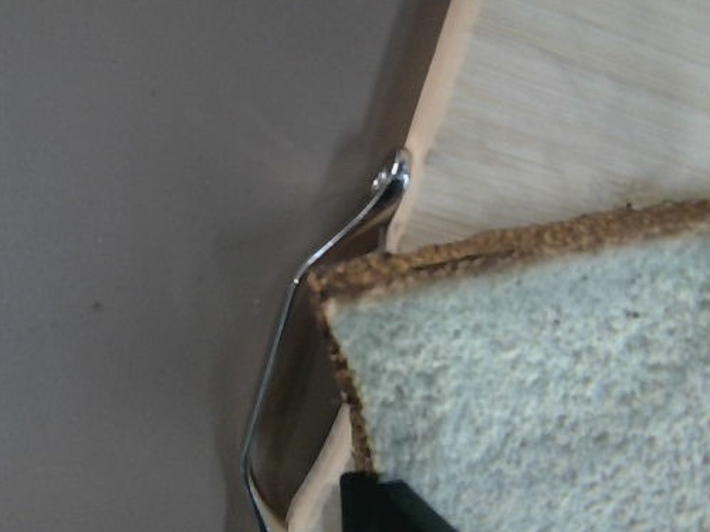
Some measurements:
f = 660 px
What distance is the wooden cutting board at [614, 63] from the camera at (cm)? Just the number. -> 15.5
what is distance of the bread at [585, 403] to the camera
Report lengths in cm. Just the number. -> 15.8
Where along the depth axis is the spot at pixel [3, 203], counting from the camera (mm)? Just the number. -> 142
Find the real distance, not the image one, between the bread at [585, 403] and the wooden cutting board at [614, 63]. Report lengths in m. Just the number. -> 0.080
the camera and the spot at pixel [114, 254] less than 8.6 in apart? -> Yes.
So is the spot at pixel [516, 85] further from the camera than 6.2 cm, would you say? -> Yes.
